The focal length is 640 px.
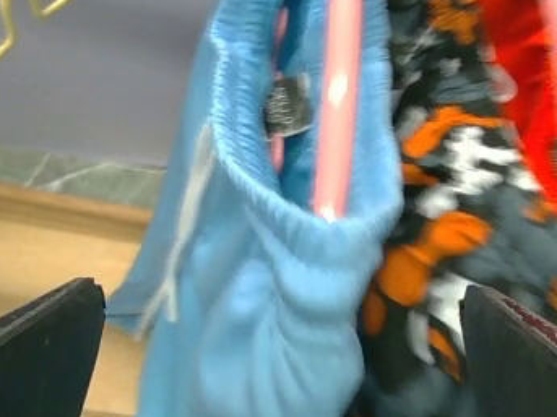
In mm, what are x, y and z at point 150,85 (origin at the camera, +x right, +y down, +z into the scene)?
(-135, -130, 680)

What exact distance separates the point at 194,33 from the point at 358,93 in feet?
1.421

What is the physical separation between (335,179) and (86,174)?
59.2 cm

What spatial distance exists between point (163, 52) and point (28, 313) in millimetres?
559

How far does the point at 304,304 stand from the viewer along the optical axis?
8.38 inches

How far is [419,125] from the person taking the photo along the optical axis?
1.073ft

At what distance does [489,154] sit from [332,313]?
0.381 ft

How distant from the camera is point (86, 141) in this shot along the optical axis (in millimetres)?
752

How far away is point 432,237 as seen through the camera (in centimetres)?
26.3

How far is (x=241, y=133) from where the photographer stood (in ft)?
0.843

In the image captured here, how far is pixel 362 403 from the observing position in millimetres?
284

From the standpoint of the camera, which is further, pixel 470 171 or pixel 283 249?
pixel 470 171

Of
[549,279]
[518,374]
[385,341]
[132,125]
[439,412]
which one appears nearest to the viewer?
[518,374]

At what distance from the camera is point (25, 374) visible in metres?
0.109

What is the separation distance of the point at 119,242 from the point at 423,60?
44.8 cm

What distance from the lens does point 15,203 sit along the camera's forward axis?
0.664 metres

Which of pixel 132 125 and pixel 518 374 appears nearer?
pixel 518 374

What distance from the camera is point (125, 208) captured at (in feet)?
2.237

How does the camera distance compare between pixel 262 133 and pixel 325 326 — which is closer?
pixel 325 326

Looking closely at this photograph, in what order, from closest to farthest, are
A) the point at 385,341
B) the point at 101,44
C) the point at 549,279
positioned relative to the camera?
the point at 549,279
the point at 385,341
the point at 101,44

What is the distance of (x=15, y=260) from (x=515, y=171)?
1.819 feet

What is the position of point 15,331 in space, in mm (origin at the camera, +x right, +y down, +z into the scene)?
(-44, 21, 108)

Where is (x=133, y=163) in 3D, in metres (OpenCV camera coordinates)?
(-0.174, -0.054, 0.776)
